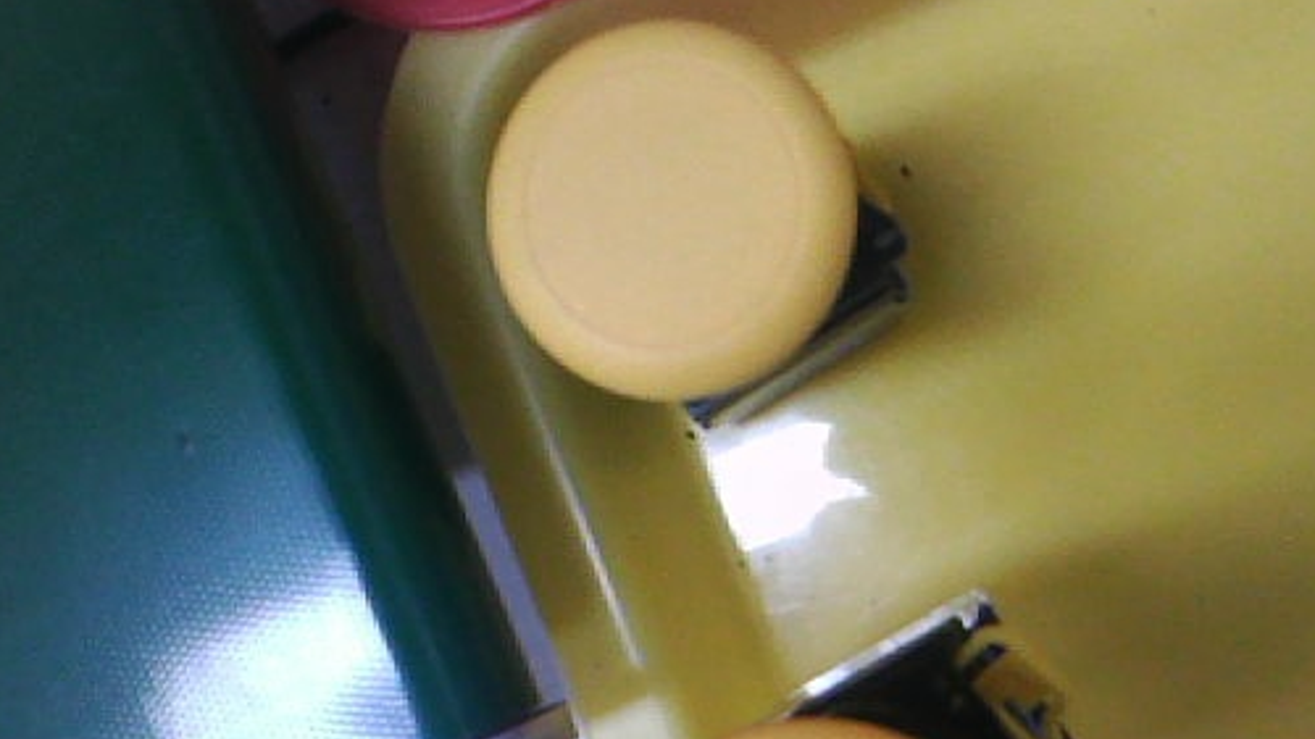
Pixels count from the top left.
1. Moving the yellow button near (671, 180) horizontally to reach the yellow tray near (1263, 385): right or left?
Right
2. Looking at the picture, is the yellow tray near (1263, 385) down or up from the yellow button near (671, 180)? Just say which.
Down
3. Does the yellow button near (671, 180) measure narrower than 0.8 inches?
No
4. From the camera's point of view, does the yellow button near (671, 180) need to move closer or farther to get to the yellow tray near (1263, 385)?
Farther
